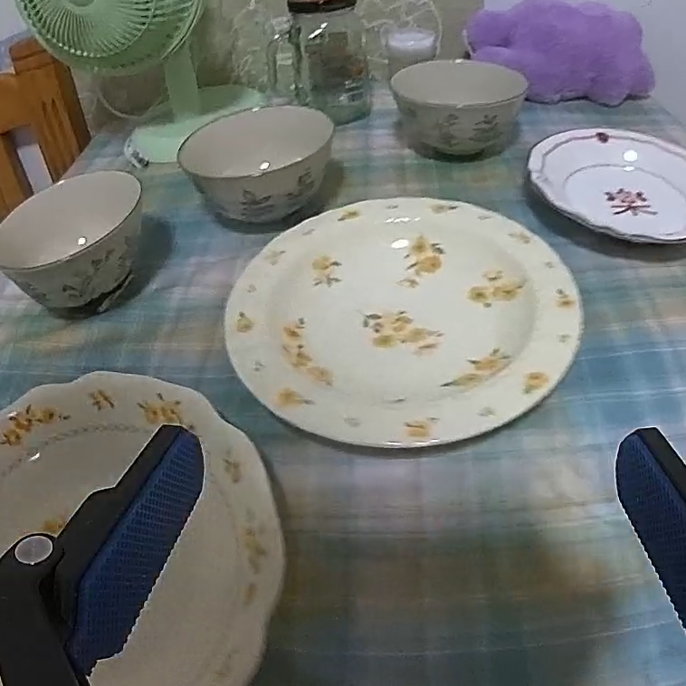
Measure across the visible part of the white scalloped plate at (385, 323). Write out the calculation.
Physical size ≈ 20.0 cm
Edge pixels: (224, 323), (581, 323)
Size in the image = 581 − 224 = 357 px
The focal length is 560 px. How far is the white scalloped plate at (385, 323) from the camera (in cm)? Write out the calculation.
Distance = focal length × physical size ÷ size in the image = 560 × 20.0 ÷ 357 = 31.4 cm
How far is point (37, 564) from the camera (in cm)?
6.3
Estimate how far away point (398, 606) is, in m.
0.212
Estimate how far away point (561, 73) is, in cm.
57.9
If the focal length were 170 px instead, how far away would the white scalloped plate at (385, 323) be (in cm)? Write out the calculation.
Distance = focal length × physical size ÷ size in the image = 170 × 20.0 ÷ 357 = 9.5 cm
